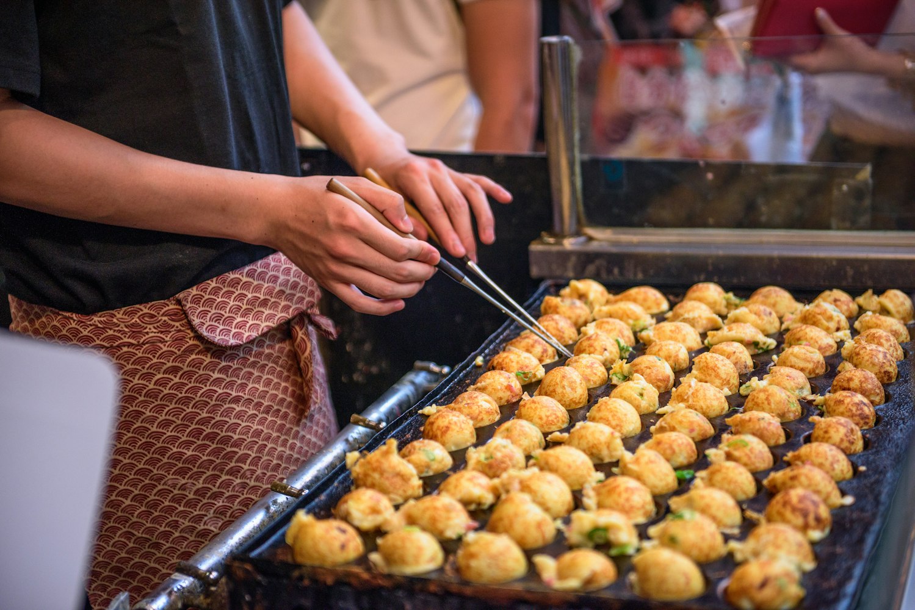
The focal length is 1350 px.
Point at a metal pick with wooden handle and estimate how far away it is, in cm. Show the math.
Location: (441, 263)
Endpoints: (328, 182), (571, 355)
Size in the image = sqrt((571 - 328)^2 + (355 - 182)^2) = 298 px
Actual size ≈ 21.4 cm
Depth = focal length * actual size / size in the image = 1350 * 21.4 / 298 = 96.9 cm
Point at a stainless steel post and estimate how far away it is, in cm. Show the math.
Location: (562, 133)
Endpoints: (556, 36), (567, 237)
Size in the image = sqrt((567 - 556)^2 + (237 - 36)^2) = 201 px
Actual size ≈ 18.4 cm
Depth = focal length * actual size / size in the image = 1350 * 18.4 / 201 = 123.6 cm
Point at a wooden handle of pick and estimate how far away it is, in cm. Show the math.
Location: (363, 205)
Endpoints: (329, 181), (414, 239)
Size in the image = sqrt((414 - 329)^2 + (239 - 181)^2) = 103 px
Actual size ≈ 7.1 cm
Depth = focal length * actual size / size in the image = 1350 * 7.1 / 103 = 93.1 cm
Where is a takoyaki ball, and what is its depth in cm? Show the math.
Location: (775, 546)
Endpoints: (728, 541), (812, 551)
Size in the image = sqrt((812 - 728)^2 + (551 - 541)^2) = 85 px
Actual size ≈ 4.9 cm
Depth = focal length * actual size / size in the image = 1350 * 4.9 / 85 = 77.8 cm
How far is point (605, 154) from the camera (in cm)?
125.9
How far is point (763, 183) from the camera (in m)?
1.227
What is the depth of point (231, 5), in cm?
101.8
